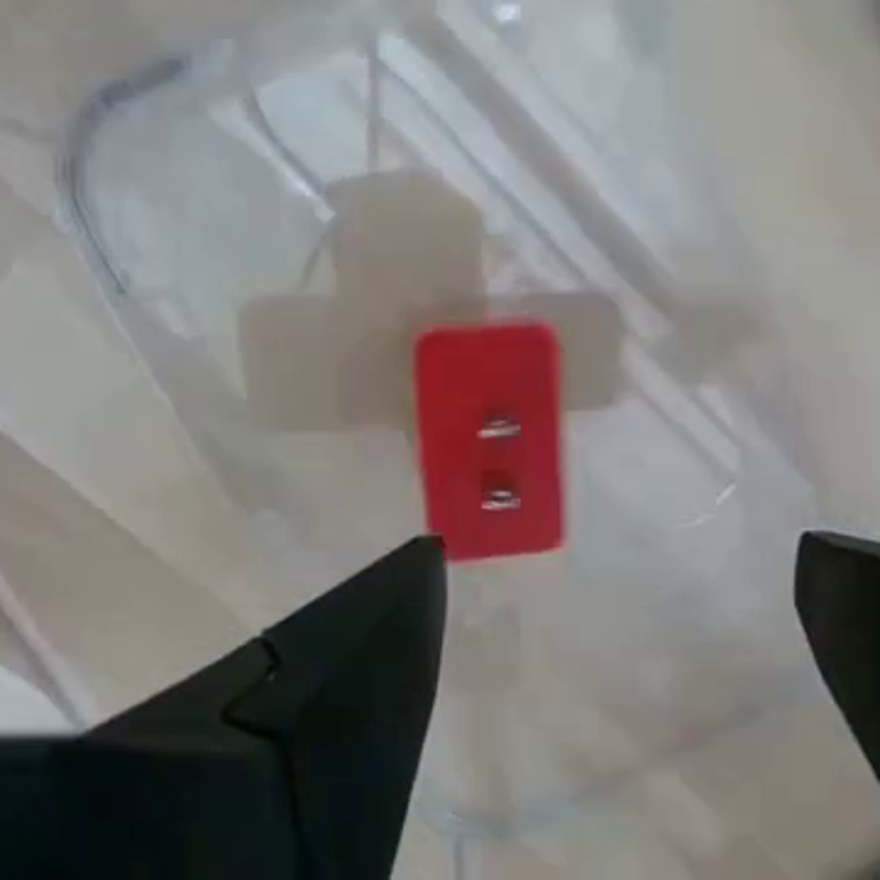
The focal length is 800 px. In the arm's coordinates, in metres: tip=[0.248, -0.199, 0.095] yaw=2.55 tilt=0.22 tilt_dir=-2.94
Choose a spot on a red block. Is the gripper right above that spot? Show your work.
Red block: pixel (490, 441)
Spot straight below the gripper: (571, 483)
Offset right in the picture ~ -0.016 m
Offset up in the picture ~ 0.010 m
Picture right, in the arm's axes = (cos(yaw), sin(yaw)) = (cos(2.55), sin(2.55)) = (-0.830, 0.558)
Picture up, in the arm's axes = (-sin(yaw), cos(yaw)) = (-0.558, -0.830)
Move = offset right * picture right + offset up * picture up = -0.016 * (-0.830, 0.558) + 0.010 * (-0.558, -0.830) = (0.008, -0.017) m
New position = tip + move = (0.248, -0.199) + (0.008, -0.017) = (0.256, -0.216) m
Length of the move = sqrt(0.008**2 + (-0.017)**2) = 0.019 m
Lined up (within 0.02 m)? 0.019 < 0.02, so yes
